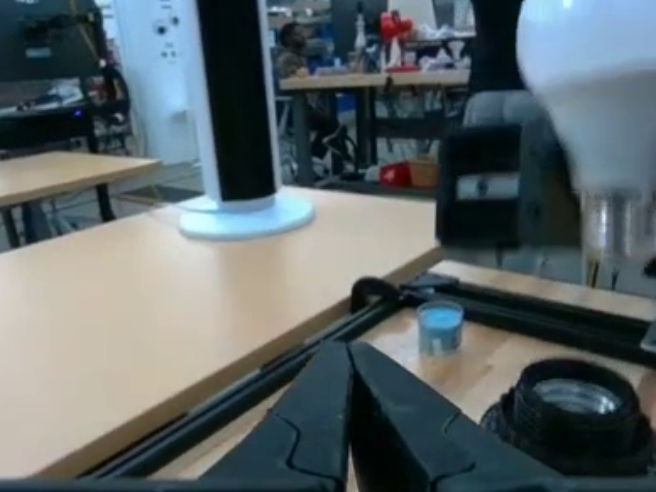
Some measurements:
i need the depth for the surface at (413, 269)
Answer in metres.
That's 0.896 m.
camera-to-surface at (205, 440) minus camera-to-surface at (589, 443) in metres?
The surface at (205, 440) is farther by 0.338 m.
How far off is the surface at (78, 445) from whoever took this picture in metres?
Around 0.482 m.
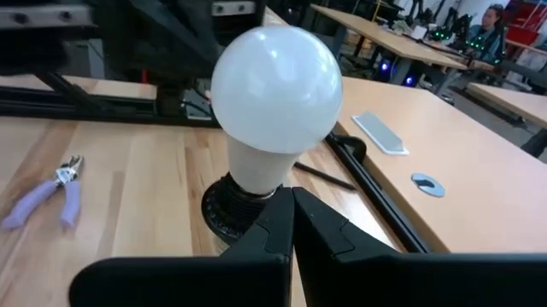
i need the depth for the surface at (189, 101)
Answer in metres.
That's 0.599 m.
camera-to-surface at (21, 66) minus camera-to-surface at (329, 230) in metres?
The surface at (21, 66) is farther by 0.086 m.
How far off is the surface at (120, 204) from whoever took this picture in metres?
Around 0.378 m.
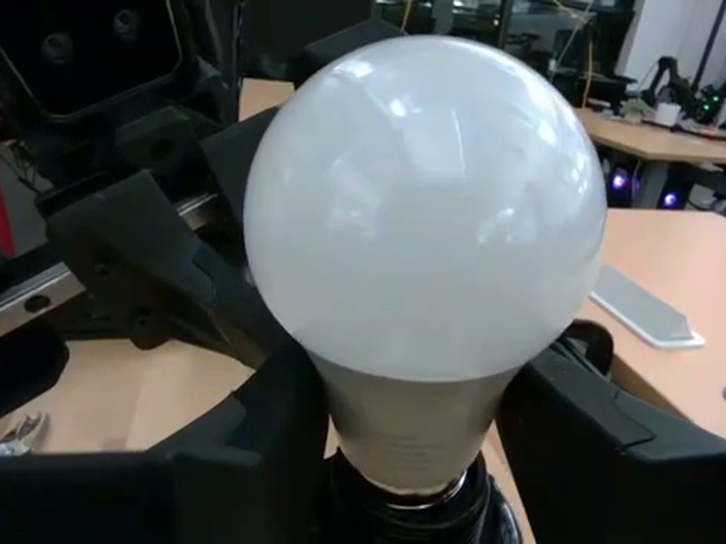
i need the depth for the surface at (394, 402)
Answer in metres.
That's 0.075 m.
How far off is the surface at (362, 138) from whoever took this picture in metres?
Around 0.064 m.
